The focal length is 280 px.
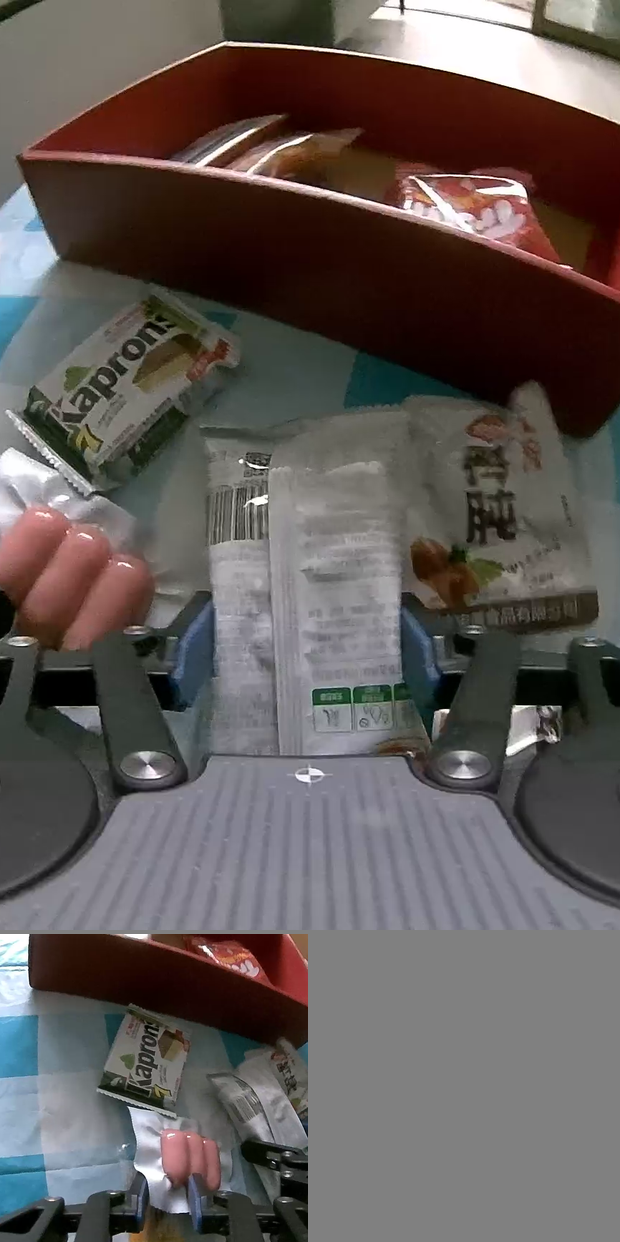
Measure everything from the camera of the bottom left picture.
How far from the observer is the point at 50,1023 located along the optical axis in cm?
21.2

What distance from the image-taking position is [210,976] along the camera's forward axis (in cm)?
21.0

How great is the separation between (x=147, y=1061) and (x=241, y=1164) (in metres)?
0.113

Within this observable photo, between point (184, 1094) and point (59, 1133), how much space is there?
0.101m

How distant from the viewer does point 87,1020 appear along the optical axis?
22.5 cm

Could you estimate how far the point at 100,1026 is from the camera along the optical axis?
226 mm

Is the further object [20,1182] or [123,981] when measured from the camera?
[123,981]

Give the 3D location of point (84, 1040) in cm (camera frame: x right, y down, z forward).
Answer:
(-5.5, -3.8, 21.5)

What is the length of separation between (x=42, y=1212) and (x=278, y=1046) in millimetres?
257

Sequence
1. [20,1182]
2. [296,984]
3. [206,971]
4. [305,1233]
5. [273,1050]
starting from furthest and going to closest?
[296,984]
[273,1050]
[206,971]
[20,1182]
[305,1233]

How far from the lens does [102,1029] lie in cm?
22.6

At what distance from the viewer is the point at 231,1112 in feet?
0.698

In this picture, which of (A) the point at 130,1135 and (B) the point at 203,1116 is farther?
(B) the point at 203,1116

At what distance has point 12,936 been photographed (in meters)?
0.244

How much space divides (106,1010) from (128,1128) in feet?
0.348

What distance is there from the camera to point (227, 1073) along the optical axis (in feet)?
0.755

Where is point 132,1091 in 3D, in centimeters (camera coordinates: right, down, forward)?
(-1.5, 0.2, 19.4)

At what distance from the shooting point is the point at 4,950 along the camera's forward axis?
0.232 metres

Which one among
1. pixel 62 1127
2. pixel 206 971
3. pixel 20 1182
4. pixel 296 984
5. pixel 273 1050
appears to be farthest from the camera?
pixel 296 984

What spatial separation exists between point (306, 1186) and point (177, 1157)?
0.236 feet

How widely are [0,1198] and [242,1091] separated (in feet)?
0.624

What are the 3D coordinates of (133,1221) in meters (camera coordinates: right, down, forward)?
(-0.008, 0.047, 0.091)

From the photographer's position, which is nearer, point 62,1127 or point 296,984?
point 62,1127
